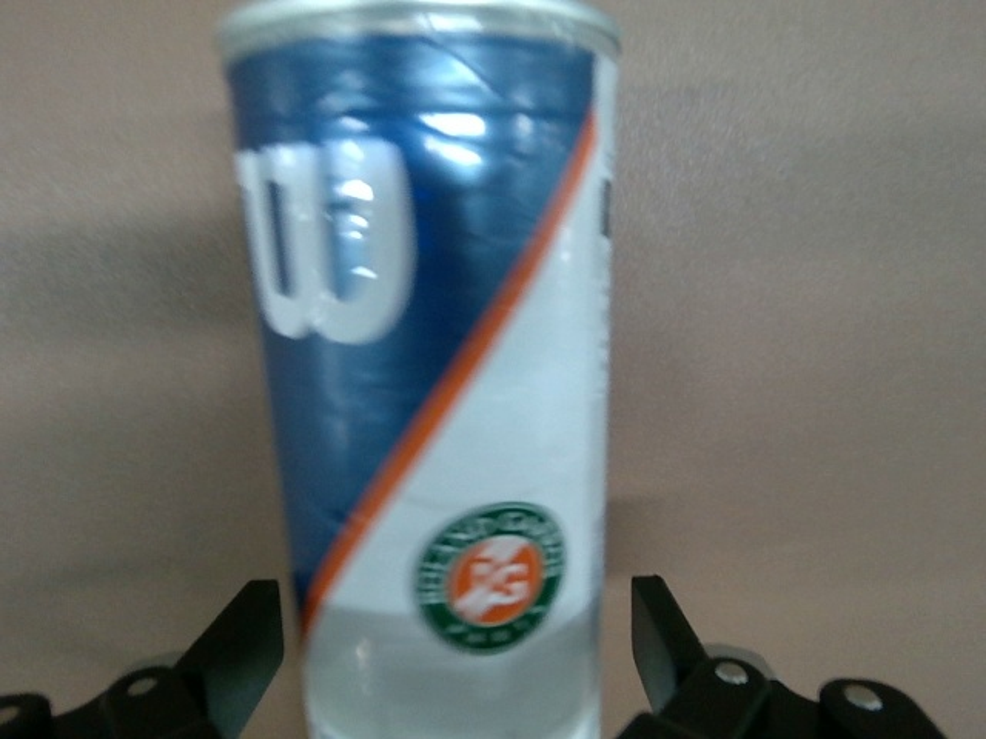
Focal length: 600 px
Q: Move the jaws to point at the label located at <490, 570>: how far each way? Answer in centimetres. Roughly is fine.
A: right by 1cm; up by 3cm
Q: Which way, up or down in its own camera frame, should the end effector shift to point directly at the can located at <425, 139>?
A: up
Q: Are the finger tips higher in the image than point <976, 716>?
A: yes
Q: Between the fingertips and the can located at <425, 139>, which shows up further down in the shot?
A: the fingertips
